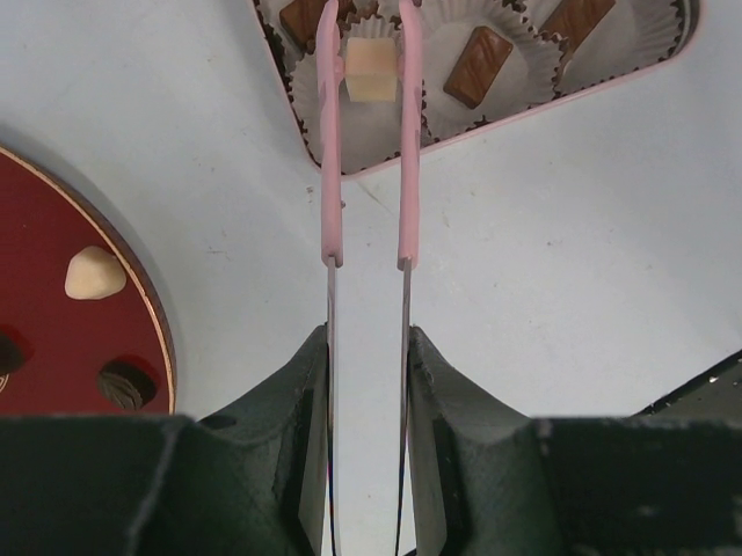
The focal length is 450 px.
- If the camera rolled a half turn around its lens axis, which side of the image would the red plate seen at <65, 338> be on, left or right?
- Right.
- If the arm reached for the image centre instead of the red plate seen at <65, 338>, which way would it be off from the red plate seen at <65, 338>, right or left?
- Right.
